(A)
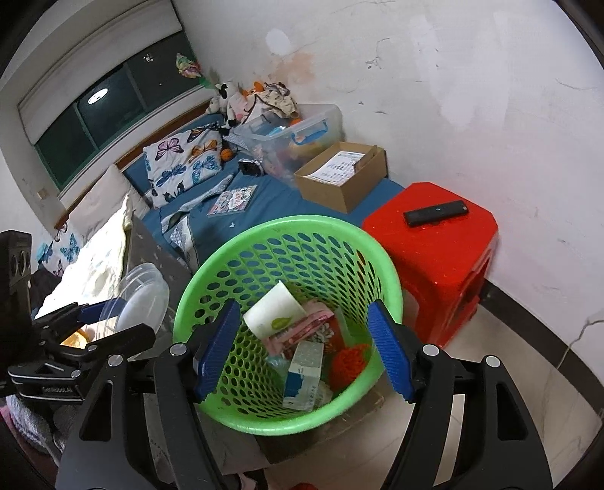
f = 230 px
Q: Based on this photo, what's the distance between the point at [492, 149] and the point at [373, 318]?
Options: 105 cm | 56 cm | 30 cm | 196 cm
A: 56 cm
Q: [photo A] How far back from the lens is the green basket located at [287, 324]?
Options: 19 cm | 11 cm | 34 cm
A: 34 cm
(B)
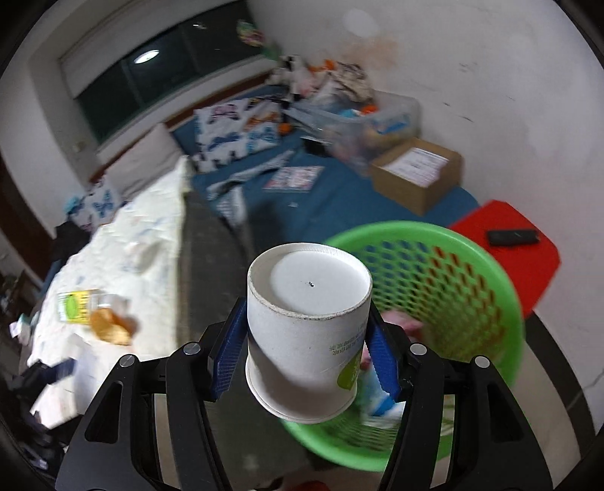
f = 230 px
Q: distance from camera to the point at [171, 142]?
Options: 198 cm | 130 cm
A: 130 cm
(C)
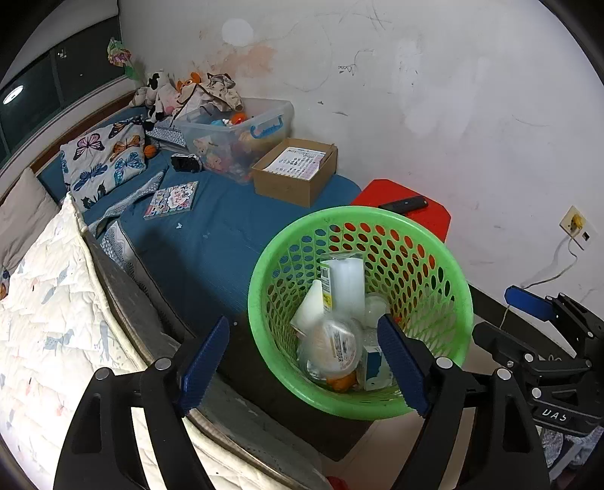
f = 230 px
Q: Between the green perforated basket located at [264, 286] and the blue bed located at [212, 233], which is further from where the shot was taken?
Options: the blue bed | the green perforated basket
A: the blue bed
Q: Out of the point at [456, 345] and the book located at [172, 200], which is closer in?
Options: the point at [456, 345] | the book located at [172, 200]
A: the point at [456, 345]
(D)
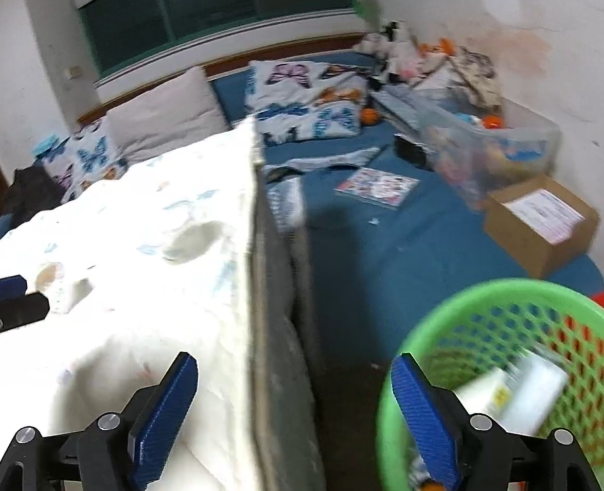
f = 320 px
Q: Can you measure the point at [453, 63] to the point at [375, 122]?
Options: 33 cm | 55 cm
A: 55 cm
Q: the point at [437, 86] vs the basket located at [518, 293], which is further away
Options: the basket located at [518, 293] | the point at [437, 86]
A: the point at [437, 86]
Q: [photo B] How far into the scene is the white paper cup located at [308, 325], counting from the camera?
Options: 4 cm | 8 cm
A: 8 cm
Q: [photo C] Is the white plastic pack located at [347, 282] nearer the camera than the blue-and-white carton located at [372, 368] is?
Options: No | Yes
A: No
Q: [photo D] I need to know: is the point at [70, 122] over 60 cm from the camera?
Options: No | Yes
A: Yes
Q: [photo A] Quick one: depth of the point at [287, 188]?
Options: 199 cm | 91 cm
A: 91 cm
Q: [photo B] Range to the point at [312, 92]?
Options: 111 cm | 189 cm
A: 111 cm
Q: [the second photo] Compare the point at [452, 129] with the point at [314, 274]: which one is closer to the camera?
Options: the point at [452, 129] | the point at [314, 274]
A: the point at [314, 274]
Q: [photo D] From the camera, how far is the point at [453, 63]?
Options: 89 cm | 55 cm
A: 89 cm
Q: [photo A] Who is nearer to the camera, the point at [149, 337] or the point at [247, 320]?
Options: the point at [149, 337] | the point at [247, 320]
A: the point at [149, 337]
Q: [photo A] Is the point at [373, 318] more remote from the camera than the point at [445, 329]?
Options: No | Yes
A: No
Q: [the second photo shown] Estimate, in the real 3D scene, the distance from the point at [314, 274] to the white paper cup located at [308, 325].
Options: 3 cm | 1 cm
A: 3 cm
